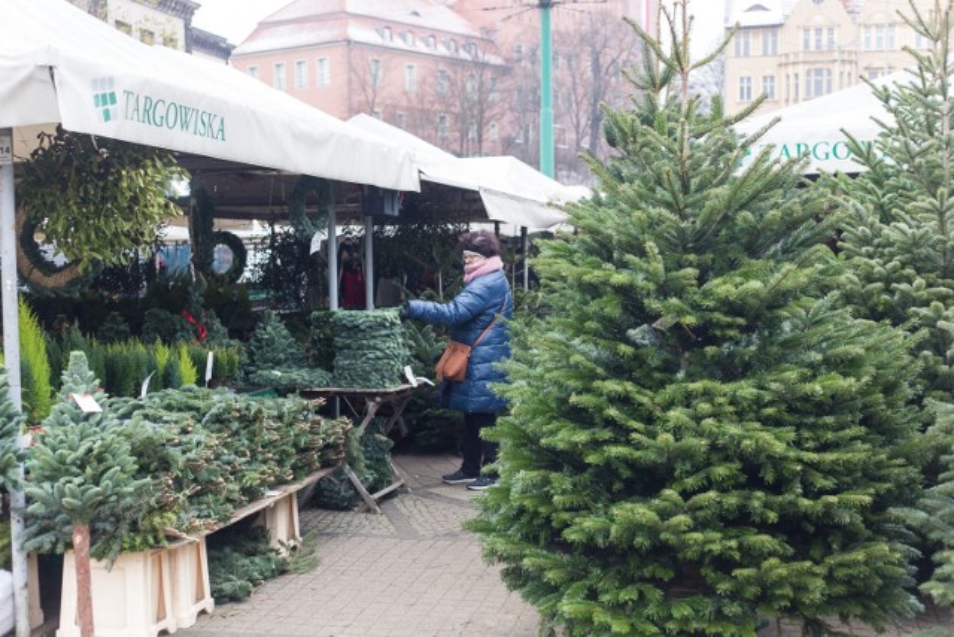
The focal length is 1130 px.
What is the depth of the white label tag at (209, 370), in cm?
653.9
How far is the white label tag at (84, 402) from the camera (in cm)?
486.3
